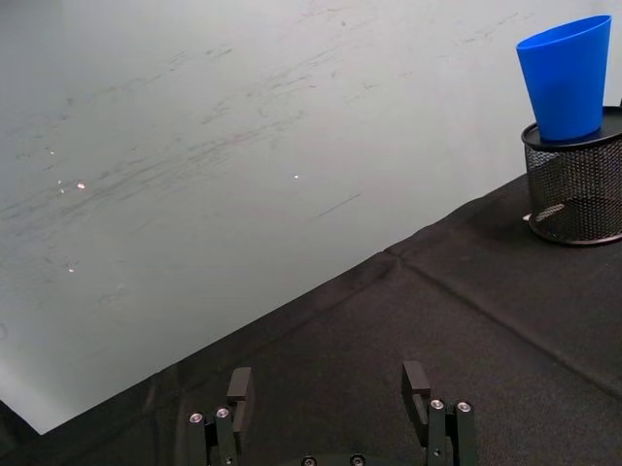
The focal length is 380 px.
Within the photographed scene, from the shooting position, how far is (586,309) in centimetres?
27.6

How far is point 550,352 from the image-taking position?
0.26 metres

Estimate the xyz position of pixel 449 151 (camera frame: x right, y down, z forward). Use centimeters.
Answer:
(28.8, -15.8, 80.3)

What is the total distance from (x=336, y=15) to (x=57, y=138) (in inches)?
19.00

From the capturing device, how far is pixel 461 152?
81.3cm

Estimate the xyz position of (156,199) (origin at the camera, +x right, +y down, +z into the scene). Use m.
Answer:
(-0.257, -0.045, 0.631)

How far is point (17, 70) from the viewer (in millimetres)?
522

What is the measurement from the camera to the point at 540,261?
0.34 meters

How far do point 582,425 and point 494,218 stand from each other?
0.25m

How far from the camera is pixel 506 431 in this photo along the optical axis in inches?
8.78

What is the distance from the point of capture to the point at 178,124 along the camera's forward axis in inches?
24.00

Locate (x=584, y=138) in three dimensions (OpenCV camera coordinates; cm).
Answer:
(21.8, -7.1, 30.3)

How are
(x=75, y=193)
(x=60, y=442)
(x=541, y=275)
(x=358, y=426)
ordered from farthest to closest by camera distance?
(x=75, y=193) > (x=60, y=442) > (x=541, y=275) > (x=358, y=426)

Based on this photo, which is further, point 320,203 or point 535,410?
point 320,203

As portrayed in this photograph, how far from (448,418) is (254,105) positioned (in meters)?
0.59

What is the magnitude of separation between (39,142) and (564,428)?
0.68m

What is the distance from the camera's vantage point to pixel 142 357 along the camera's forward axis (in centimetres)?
70.3

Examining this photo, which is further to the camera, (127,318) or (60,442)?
(127,318)

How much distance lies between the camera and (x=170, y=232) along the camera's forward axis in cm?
65.3

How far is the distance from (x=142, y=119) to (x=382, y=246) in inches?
20.14

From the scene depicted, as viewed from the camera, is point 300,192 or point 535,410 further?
point 300,192

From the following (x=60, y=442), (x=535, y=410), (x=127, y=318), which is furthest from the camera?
(x=127, y=318)

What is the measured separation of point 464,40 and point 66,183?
750 millimetres
